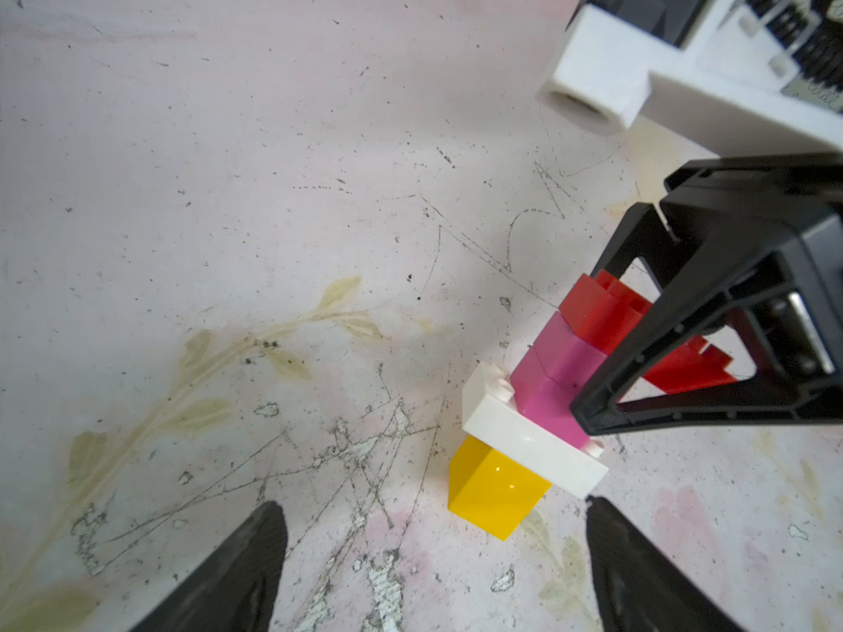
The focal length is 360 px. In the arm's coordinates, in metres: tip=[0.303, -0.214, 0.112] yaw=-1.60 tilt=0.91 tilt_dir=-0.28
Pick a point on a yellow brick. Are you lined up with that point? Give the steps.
Yellow brick: pixel (494, 489)
Going straight down, the gripper lands at: (377, 503)
Offset right in the image: about 0.047 m
Offset up in the image: about 0.006 m
Image right, in the arm's axes = (cos(yaw), sin(yaw)) = (cos(-1.60), sin(-1.60)) = (-0.029, -1.000)
Image up, in the arm's axes = (-sin(yaw), cos(yaw)) = (1.000, -0.029)
Move = offset right * image right + offset up * image up = 0.047 * (-0.029, -1.000) + 0.006 * (1.000, -0.029) = (0.005, -0.047) m
New position = tip + move = (0.303, -0.214) + (0.005, -0.047) = (0.308, -0.261) m
Distance to move = sqrt(0.005^2 + (-0.047)^2) = 0.047 m
Lined up (within 0.02 m)? 0.047 >= 0.02, so no
